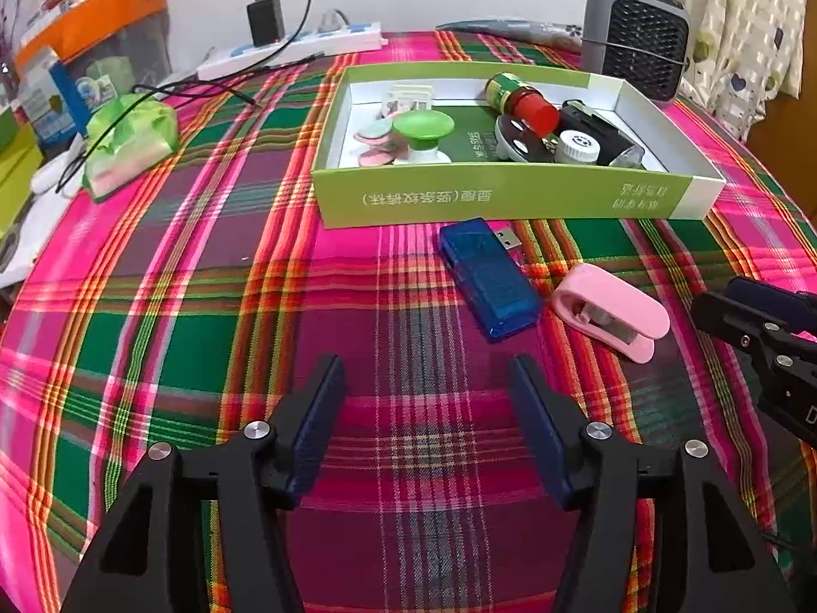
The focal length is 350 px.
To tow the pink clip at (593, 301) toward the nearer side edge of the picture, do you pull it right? yes
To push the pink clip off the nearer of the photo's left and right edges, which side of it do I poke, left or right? left
